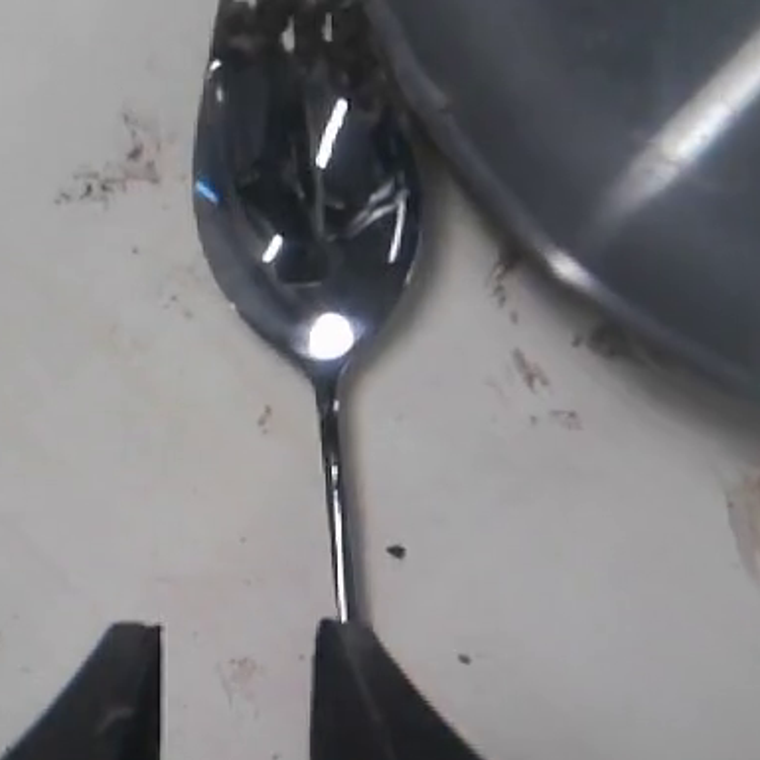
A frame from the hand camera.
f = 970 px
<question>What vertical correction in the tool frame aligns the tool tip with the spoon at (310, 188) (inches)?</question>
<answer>2.1 inches up</answer>
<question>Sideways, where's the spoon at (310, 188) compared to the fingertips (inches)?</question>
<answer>0.5 inches to the right</answer>
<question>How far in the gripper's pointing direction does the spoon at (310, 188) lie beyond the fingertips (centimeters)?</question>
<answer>about 6.8 centimeters</answer>
